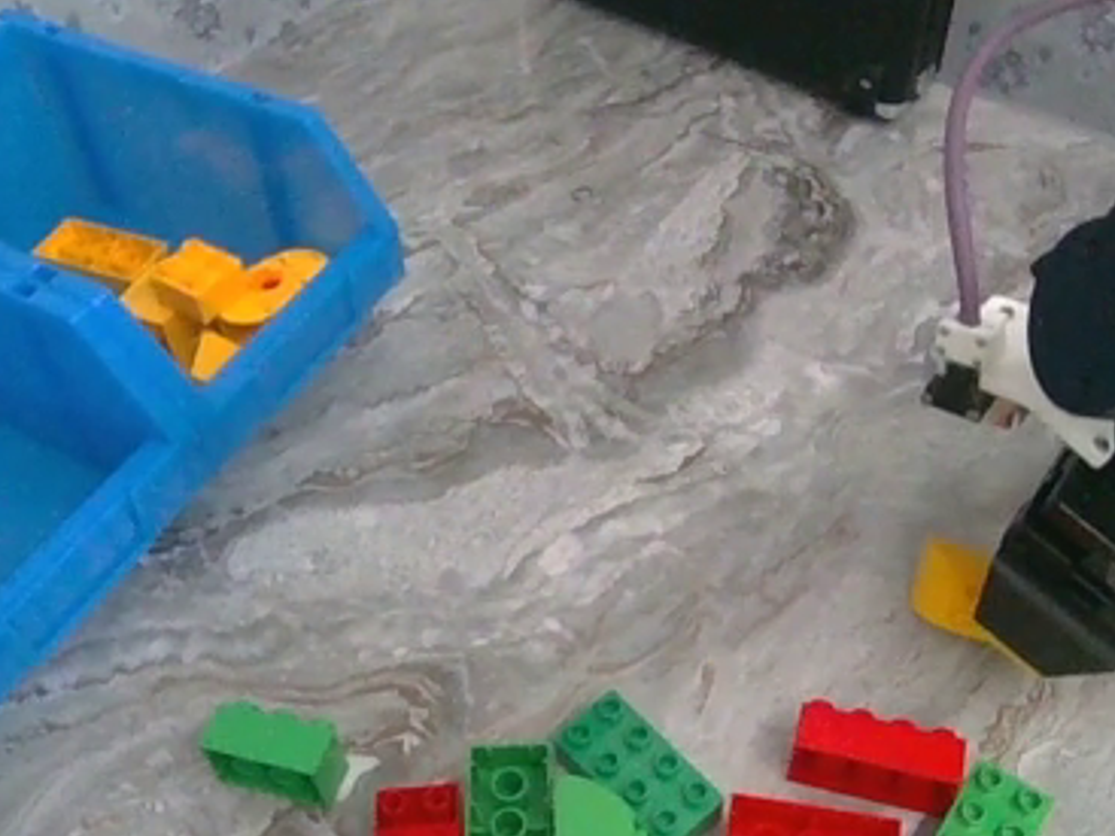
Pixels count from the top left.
Which side of the photo is the green lego at column 271, row 752 on, left or right? -> left
If the image were flipped vertically, which would be further left, the red lego at column 894, row 761 or the green lego at column 271, row 752? -> the green lego
